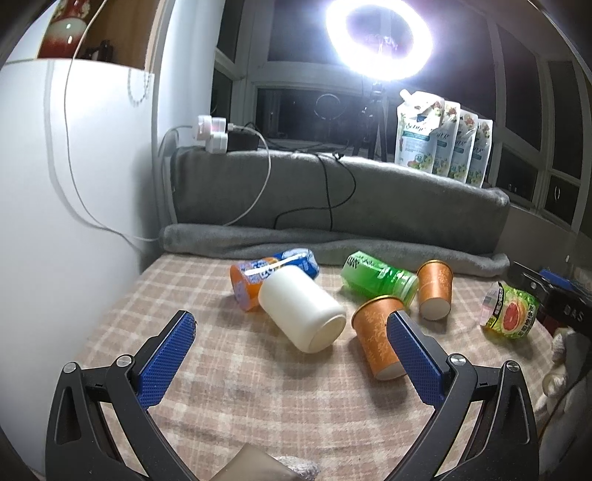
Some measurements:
Query: Is the green bottle at column 377, row 276 more remote from the camera than the white cup at column 302, row 309?
Result: Yes.
Query: What's the z-distance of the blue-orange bottle at column 272, row 274 from the camera, in cm?
Result: 28.1
Query: Give me the depth of the surface at column 131, row 334. I need it in cm.
Result: 23.4
Query: Which object lies further away from the lens, the surface at column 178, row 212 or the surface at column 132, row 194?
Result: surface at column 178, row 212
